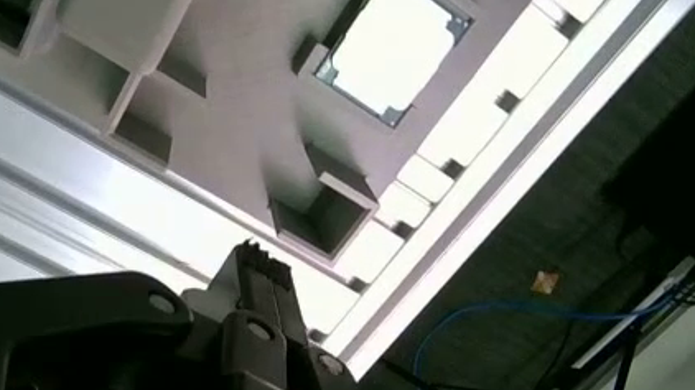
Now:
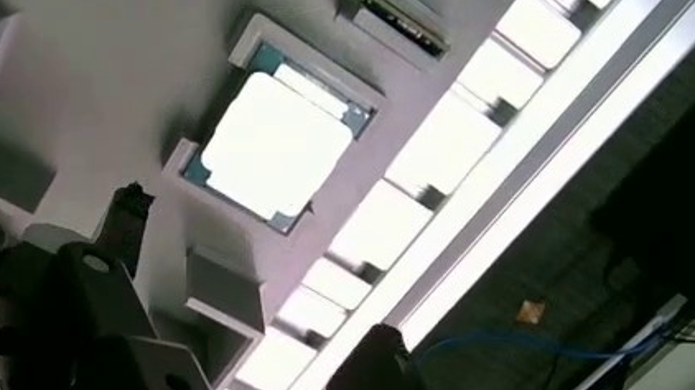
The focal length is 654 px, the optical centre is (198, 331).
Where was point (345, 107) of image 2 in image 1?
[449, 17]
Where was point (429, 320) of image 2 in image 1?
[500, 210]
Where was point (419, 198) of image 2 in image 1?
[497, 101]
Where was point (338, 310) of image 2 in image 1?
[424, 203]
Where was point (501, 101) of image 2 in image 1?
[568, 16]
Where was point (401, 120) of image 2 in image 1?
[489, 31]
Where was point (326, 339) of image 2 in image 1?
[413, 230]
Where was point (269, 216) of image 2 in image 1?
[381, 111]
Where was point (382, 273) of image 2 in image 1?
[463, 169]
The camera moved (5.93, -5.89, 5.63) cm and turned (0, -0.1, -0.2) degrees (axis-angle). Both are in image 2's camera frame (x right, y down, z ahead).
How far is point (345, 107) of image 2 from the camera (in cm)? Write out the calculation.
Same point in image 1: (449, 17)
Lens distortion: small
Corrected for the turn = (449, 17) rotated by (0, 0.1, 0.2) degrees = (451, 18)
Disparity in x = 451 − 345 = 106 px
Pixels from centre = 451 − 198 = 253 px
Depth = (focal length × move right − pixels from centre × move ahead) / disparity = (654 × 5.93 − 253 × 5.63) / 106 = (3878.22 − 1424.39) / 106 = 2453.83 / 106 = 23.1 cm
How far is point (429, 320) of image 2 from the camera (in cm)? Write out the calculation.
Same point in image 1: (500, 210)
Lens distortion: small
Corrected for the turn = (500, 210) rotated by (0, 0.1, 0.2) degrees = (502, 211)
Disparity in y = 211 − 320 = -109 px
Pixels from centre = 211 − 331 = -120 px
Depth = (focal length × move down − pixels from centre × move ahead) / disparity = (654 × (-5.89) − (-120) × 5.63) / (-109) = (-3852.06 − (-675.6)) / (-109) = -3176.46 / (-109) = 29.1 cm
